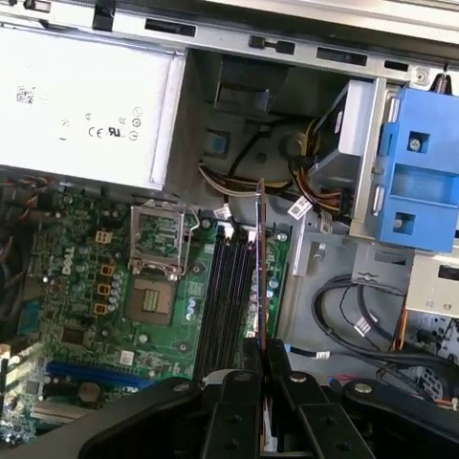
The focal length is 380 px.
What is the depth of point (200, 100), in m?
0.284
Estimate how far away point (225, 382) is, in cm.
11.1
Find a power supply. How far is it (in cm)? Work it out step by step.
Pixel: (63, 105)
Edges: (66, 176), (88, 36)
Apparent size = sqrt((88 - 66)^2 + (176 - 36)^2) = 142 px
True size: about 7.9 cm
Depth = focal length * true size / apparent size = 380 * 7.9 / 142 = 21.1 cm
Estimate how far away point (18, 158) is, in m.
0.211
